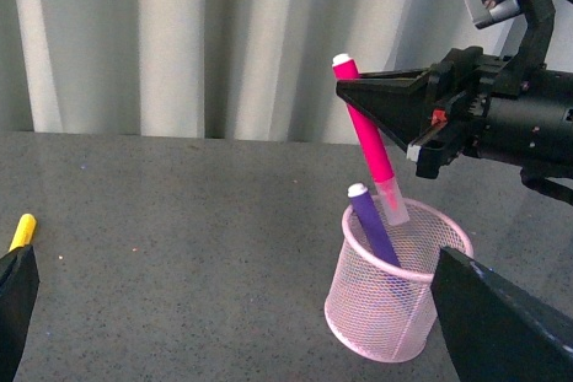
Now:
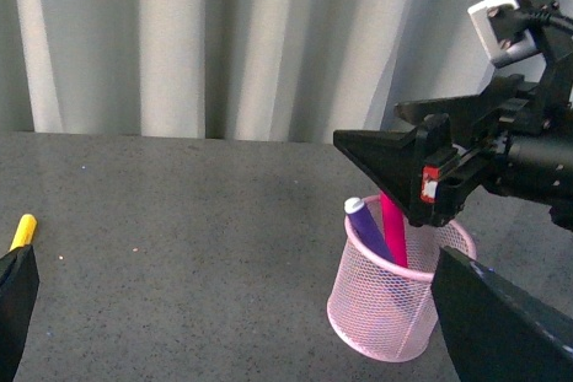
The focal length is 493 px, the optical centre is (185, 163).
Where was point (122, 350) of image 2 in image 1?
[121, 350]
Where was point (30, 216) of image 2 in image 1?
[29, 216]
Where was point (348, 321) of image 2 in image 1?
[345, 321]
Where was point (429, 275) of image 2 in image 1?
[427, 276]
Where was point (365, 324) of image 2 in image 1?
[362, 325]
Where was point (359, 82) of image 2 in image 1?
hidden
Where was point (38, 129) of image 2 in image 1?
[38, 129]
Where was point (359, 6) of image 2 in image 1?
[359, 6]
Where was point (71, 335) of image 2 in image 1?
[71, 335]
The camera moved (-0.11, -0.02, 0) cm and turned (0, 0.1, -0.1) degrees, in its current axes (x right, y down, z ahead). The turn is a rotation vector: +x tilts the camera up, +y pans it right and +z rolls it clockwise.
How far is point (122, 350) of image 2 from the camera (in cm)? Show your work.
Match in image 1: (121, 350)
Lens distortion: small
With the camera's turn undone = (121, 350) rotated by (0, -0.1, 0.1) degrees = (120, 350)
Shift in x = 120 - 122 = -2 px, too small to triangulate
Estimated depth ≈ 37.6 cm
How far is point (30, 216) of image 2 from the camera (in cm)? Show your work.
Match in image 1: (29, 216)
Lens distortion: small
With the camera's turn undone = (29, 216) rotated by (0, -0.1, 0.1) degrees = (28, 216)
Shift in x = 28 - 30 = -2 px, too small to triangulate
Estimated depth ≈ 49.1 cm
